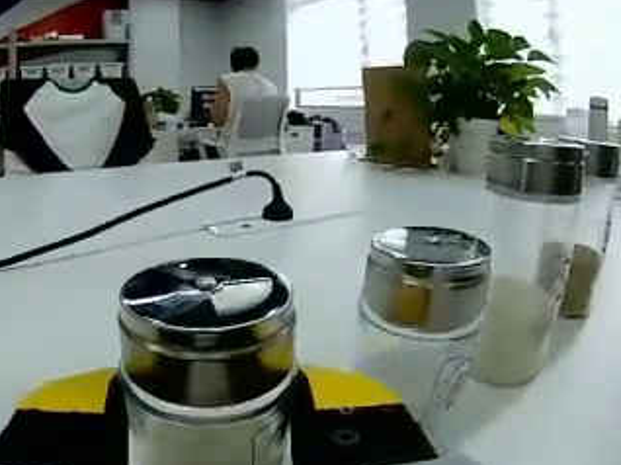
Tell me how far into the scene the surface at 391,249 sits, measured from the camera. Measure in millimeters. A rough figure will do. ~129 mm
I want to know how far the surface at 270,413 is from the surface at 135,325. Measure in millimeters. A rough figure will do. ~39 mm
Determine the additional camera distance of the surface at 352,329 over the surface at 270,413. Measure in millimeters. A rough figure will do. ~158 mm
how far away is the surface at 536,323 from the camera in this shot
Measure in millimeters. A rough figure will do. ~177 mm
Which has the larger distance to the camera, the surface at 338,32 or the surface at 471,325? The surface at 338,32
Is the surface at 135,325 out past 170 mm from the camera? No
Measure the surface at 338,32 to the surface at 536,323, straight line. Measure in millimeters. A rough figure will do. ~3812 mm
